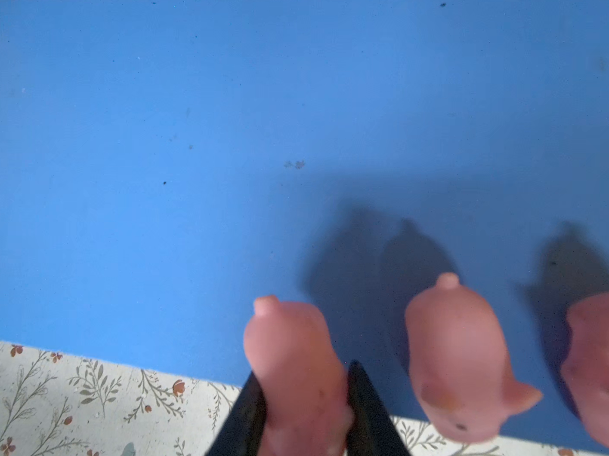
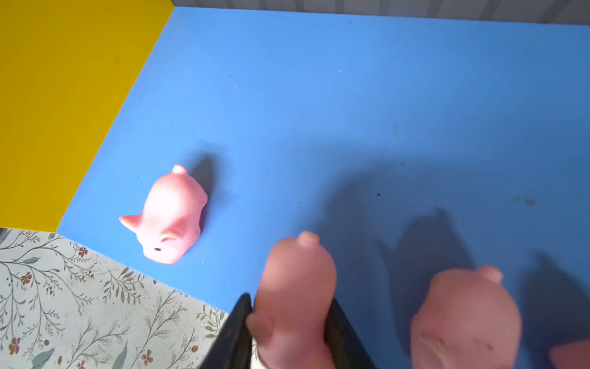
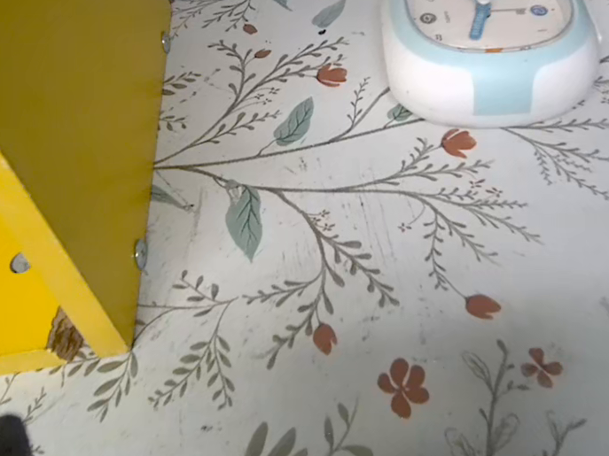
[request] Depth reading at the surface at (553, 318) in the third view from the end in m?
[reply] 0.111 metres from the camera.
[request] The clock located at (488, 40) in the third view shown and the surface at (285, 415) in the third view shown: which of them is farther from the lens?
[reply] The clock located at (488, 40) in the third view shown sits farther back.
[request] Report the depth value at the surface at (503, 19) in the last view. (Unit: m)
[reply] Depth: 0.263 metres.
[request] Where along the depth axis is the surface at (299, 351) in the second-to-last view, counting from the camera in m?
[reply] I'd estimate 0.079 metres.
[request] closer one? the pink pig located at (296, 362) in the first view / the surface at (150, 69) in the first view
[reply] The pink pig located at (296, 362) in the first view, I think.
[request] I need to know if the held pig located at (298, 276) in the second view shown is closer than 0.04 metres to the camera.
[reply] No
